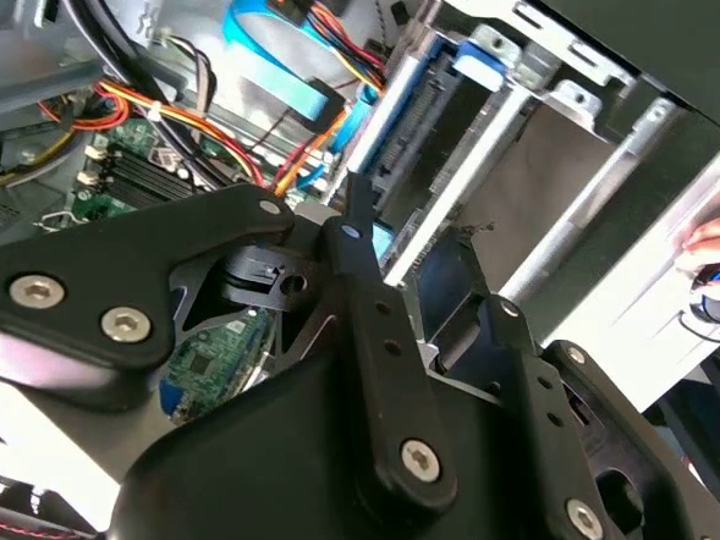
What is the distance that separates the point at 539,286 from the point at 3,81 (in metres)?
0.244

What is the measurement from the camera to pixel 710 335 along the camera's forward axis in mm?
399

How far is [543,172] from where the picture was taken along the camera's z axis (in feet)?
0.835

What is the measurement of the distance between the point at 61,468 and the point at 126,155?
0.301 metres

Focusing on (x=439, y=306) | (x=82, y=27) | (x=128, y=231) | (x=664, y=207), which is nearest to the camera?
(x=128, y=231)

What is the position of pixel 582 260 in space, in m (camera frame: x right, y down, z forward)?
(0.083, -0.003, 0.180)

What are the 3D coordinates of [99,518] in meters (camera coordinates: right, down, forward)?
(-0.034, 0.033, 0.064)

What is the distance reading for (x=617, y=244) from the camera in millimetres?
177

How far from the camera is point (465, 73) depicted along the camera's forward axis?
16.0cm

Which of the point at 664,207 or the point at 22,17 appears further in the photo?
the point at 22,17

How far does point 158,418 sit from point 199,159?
218 mm

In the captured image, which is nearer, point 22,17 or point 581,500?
point 581,500

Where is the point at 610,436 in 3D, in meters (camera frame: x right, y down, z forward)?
(0.052, 0.035, 0.100)

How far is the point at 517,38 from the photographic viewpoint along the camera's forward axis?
0.528 ft

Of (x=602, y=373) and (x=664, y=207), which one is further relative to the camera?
(x=664, y=207)

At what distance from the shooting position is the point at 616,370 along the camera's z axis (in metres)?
0.429

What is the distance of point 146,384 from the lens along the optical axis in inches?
2.62

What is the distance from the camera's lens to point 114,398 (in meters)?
0.065

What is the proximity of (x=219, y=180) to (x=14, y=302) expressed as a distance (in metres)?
0.218

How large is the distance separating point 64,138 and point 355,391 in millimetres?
324

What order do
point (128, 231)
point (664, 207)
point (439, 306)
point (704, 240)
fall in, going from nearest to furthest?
point (128, 231)
point (439, 306)
point (664, 207)
point (704, 240)

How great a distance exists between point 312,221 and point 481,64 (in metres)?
0.085

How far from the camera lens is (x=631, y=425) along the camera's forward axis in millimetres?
100
